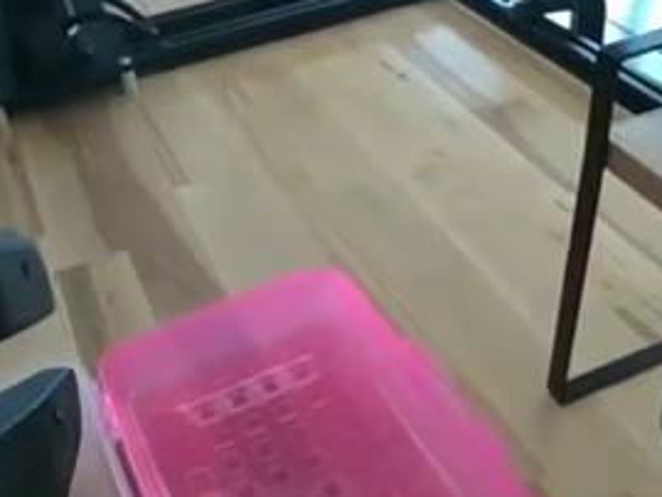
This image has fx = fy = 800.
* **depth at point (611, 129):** 29.5cm
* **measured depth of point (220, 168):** 56.1cm
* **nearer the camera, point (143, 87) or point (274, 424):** point (274, 424)
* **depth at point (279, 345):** 41.8cm
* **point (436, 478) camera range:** 35.0cm
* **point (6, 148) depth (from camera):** 60.0cm
